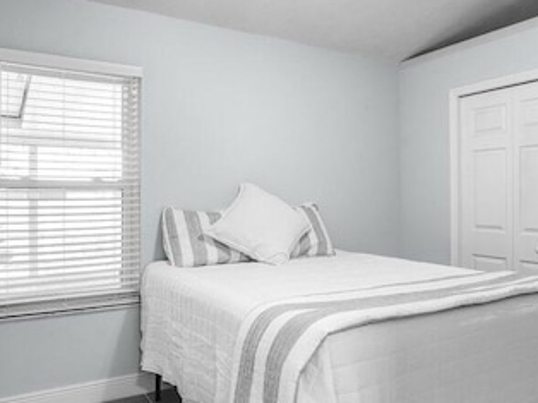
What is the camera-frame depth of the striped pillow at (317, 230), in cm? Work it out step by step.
Edges: (313, 203), (313, 257)
Actual size parallel to the image plane ≈ 36.0 cm
Size in the image = 257 - 203 = 54 px
Focal length ≈ 500 px
Depth = focal length · actual size / size in the image = 500 · 36.0 / 54 = 333.3 cm
